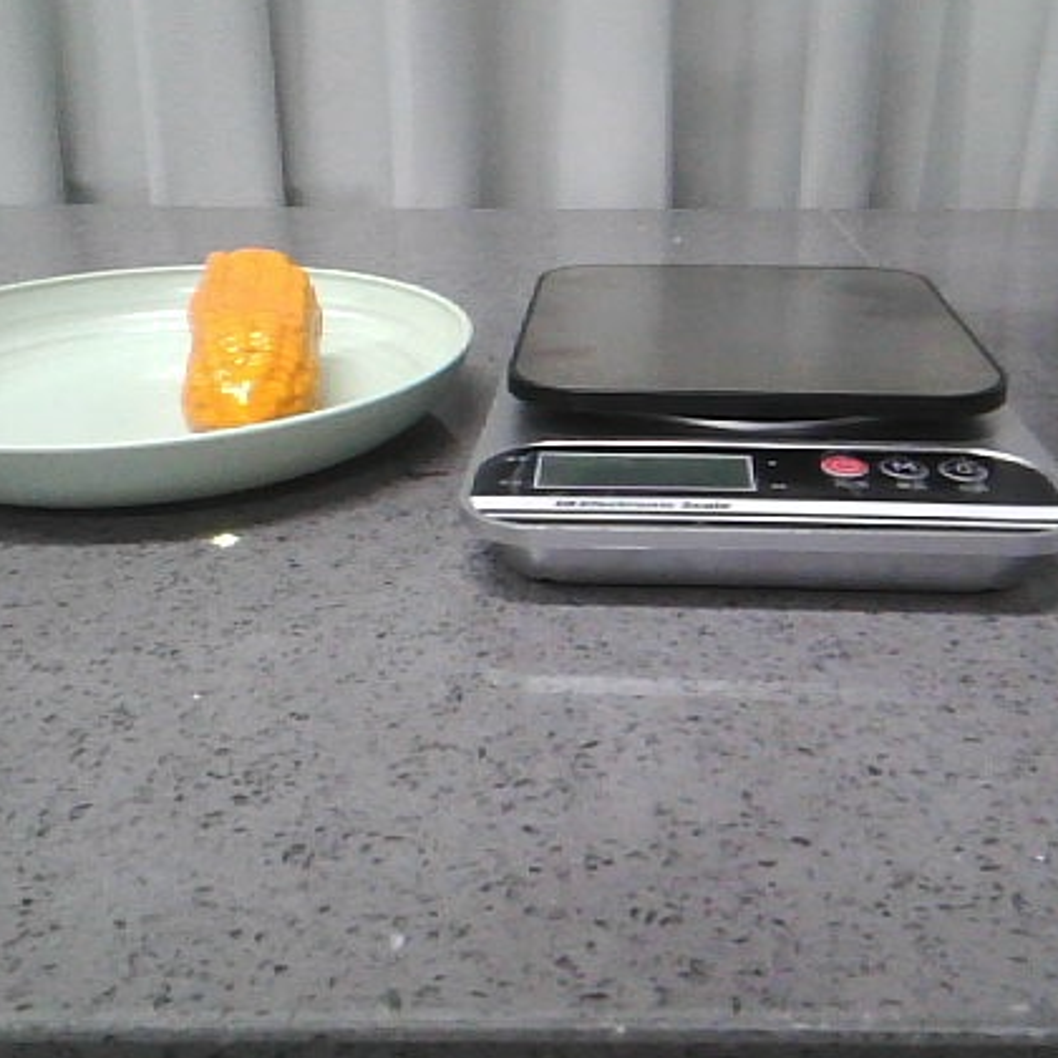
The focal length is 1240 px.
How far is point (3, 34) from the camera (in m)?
0.732
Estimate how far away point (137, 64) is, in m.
0.778
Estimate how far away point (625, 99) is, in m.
0.739
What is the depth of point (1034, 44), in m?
0.773
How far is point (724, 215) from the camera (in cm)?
83.9
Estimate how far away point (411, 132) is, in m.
0.746
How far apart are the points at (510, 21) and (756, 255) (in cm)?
22.0
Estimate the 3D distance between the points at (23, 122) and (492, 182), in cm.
28.6
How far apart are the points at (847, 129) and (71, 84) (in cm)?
48.7
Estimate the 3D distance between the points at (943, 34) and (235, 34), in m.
0.433
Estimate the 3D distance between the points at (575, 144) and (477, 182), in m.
0.070
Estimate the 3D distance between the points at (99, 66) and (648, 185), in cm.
35.8
